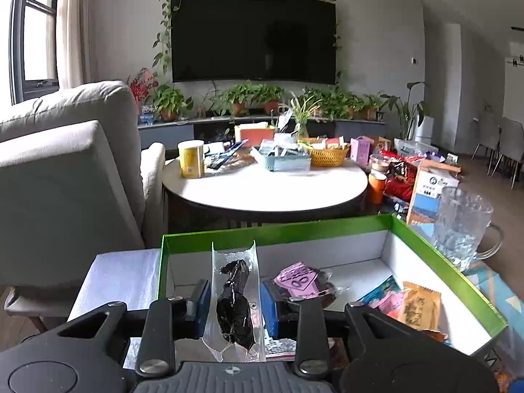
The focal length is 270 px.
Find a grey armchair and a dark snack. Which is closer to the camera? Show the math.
Grey armchair: at (51, 185), depth ≈ 38.7 cm
Dark snack: at (233, 312), depth ≈ 14.7 cm
Compare the depths: 14.7 < 38.7
Closer to the camera: dark snack
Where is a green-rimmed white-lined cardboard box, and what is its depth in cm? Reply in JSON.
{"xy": [367, 249], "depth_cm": 32.0}
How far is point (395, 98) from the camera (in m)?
2.404
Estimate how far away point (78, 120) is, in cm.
41.7
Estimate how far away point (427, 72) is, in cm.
258.6
